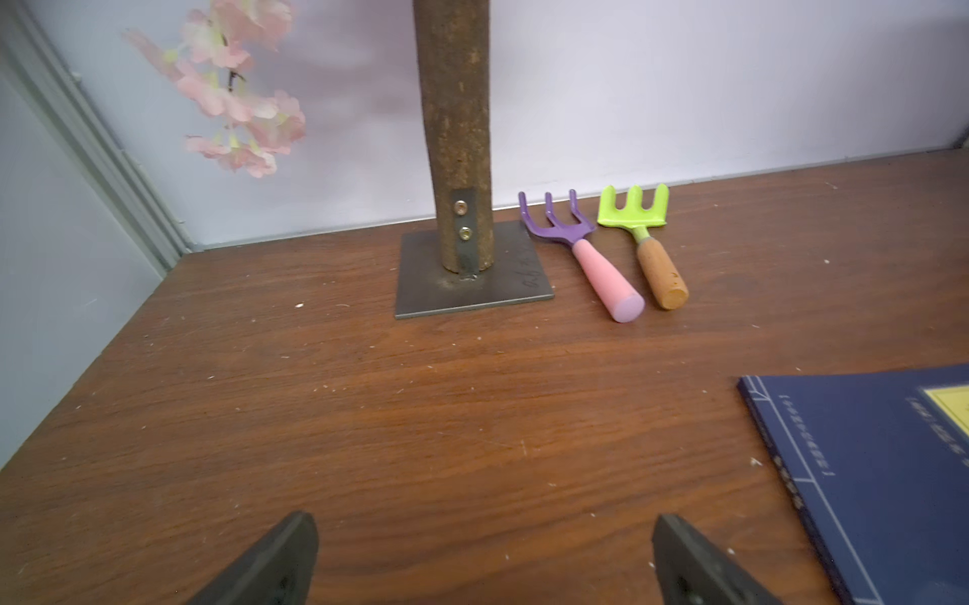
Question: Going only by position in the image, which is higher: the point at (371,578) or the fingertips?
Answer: the fingertips

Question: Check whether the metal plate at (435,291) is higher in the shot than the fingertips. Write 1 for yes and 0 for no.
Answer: 1

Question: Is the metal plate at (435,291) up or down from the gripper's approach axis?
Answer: down

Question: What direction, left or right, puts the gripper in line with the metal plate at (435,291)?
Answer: left

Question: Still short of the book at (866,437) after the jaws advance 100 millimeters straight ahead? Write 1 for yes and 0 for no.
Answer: 0

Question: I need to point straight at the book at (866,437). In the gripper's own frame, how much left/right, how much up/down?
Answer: 222 millimeters right, 55 millimeters down

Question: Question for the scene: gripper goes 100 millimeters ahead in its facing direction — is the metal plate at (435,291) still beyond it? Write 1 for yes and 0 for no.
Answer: 1

